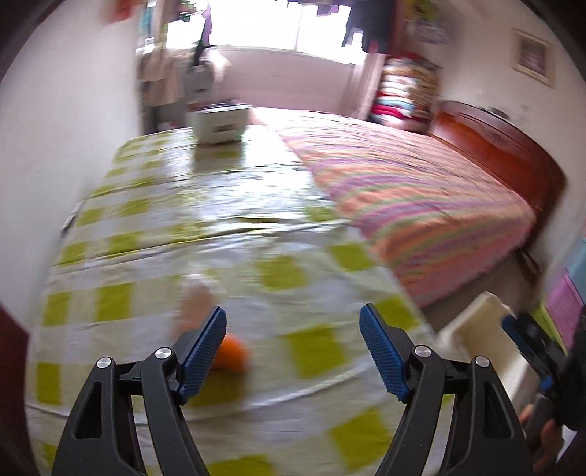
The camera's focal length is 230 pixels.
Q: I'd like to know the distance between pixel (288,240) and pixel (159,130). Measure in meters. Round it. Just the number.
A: 2.0
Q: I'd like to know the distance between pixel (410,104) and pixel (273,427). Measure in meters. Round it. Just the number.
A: 2.8
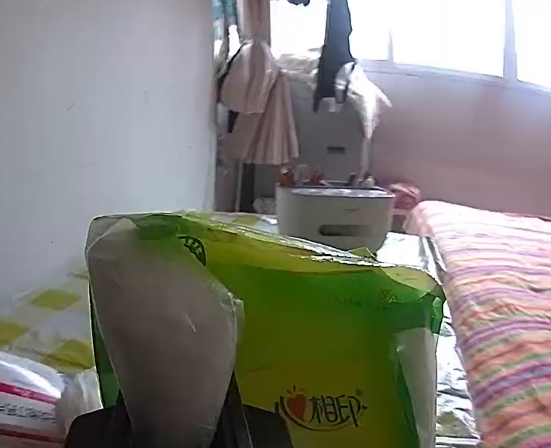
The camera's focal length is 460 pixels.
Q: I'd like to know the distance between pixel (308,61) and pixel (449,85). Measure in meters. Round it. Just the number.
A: 1.0
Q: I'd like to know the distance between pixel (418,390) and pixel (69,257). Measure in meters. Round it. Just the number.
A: 1.0
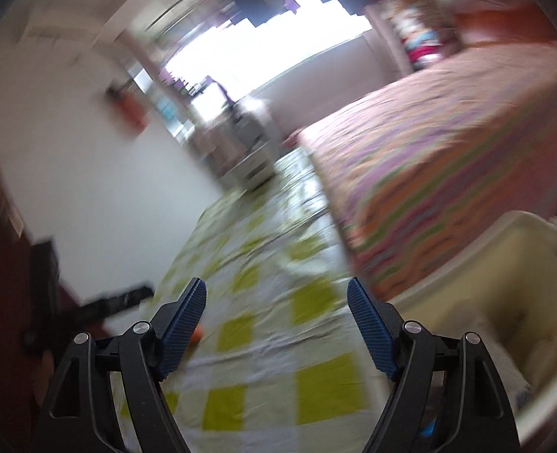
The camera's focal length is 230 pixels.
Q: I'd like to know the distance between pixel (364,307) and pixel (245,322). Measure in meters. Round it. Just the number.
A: 0.2
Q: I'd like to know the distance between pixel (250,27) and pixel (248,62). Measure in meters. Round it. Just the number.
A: 0.5
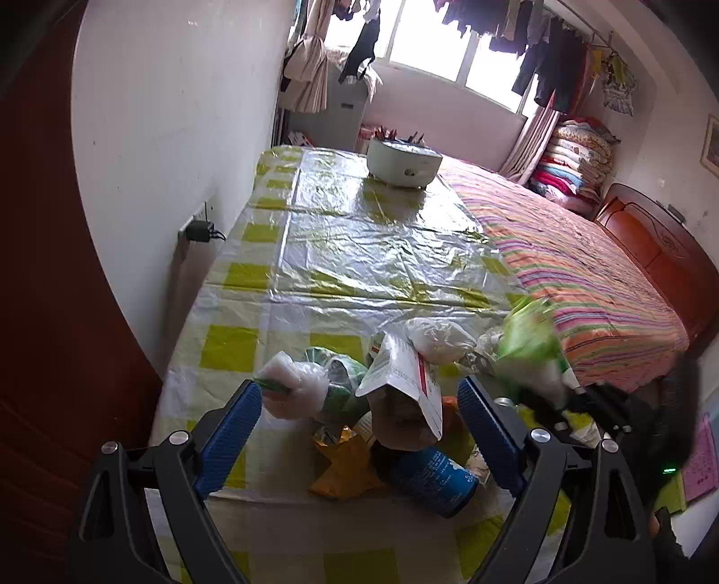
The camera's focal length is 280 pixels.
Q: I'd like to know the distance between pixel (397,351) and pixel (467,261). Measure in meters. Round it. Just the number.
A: 0.4
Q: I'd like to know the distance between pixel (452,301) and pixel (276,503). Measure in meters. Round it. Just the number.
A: 0.3
